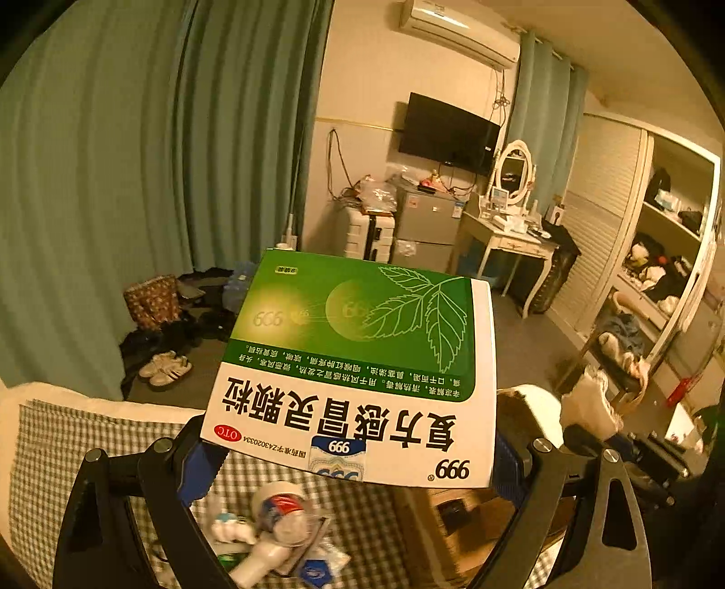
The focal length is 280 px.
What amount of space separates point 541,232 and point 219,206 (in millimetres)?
2306

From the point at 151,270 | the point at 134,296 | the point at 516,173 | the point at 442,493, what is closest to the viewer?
the point at 442,493

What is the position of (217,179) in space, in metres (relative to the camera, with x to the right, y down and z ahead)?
(-0.874, -0.858, 1.532)

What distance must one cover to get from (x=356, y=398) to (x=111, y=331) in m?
1.422

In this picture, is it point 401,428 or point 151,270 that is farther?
point 151,270

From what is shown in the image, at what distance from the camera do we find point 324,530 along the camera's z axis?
283 mm

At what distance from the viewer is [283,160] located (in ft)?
5.136

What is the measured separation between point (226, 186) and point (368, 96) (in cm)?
108.5

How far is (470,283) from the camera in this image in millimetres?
101

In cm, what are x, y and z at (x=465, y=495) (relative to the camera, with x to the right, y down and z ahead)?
(19.8, 31.9, 37.5)

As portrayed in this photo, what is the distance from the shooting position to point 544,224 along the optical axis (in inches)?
70.62

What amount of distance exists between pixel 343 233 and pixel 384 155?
2.031ft

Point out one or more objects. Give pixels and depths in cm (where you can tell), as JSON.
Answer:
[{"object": "checked tablecloth", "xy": [54, 461]}, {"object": "medicine box", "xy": [354, 363], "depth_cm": 8.4}]

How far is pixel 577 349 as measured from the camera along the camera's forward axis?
5.809 ft

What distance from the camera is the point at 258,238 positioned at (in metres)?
1.824

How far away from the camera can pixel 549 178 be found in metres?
1.705

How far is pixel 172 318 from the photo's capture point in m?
1.360

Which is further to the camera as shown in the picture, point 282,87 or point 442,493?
point 282,87
